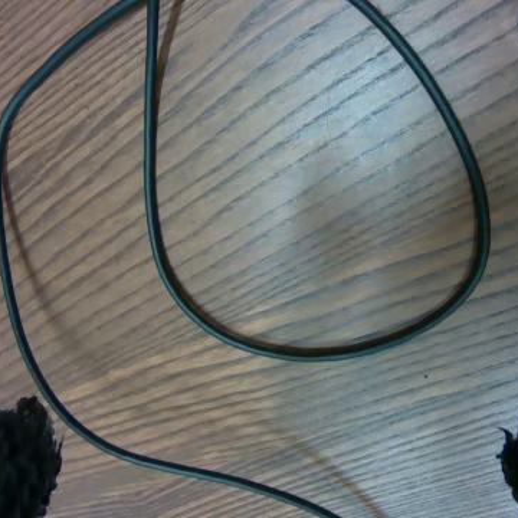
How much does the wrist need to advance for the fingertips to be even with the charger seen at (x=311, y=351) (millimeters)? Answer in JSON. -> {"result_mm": 113}
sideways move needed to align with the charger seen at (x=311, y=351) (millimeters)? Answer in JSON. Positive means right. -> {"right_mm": 9}
